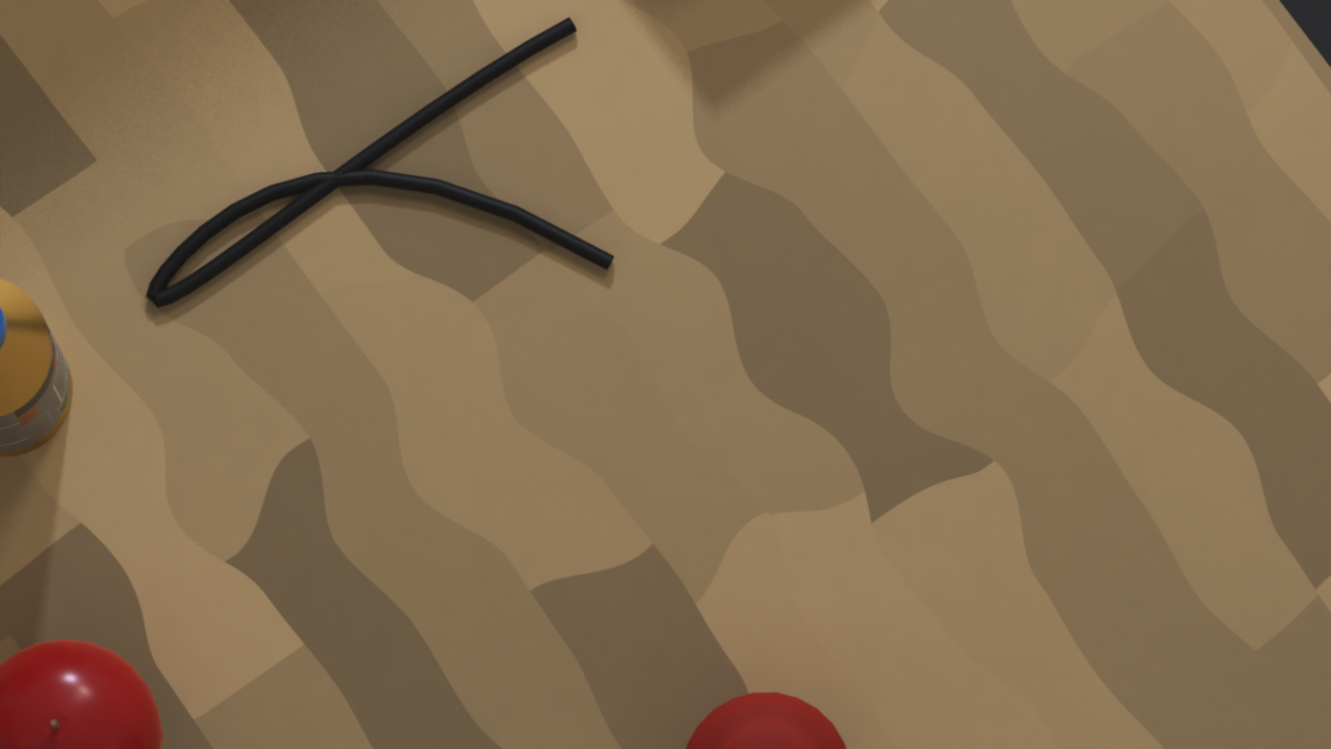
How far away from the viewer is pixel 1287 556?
2415 mm

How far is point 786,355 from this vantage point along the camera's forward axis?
2430 millimetres

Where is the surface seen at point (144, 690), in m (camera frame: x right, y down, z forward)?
(-0.213, 0.129, 2.353)

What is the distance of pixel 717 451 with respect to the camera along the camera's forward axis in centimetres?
242.2

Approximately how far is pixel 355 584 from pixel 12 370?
18.9cm

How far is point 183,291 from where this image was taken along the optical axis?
2428mm

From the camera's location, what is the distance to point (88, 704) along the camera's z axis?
2.330 m

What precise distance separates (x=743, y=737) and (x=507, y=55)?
1.045 feet

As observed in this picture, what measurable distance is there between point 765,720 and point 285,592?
217mm

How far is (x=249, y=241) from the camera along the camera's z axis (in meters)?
2.431

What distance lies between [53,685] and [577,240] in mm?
296

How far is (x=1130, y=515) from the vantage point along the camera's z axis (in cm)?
241.8

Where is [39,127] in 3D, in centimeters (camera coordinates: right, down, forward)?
(-26.6, -10.5, 244.7)

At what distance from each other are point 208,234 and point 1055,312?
0.359 meters

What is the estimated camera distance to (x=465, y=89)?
2.444 meters

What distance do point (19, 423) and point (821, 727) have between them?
35.1 centimetres

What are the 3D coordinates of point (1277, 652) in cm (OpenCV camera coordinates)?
(25.5, 11.6, 240.8)

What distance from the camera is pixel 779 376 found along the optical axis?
95.61 inches
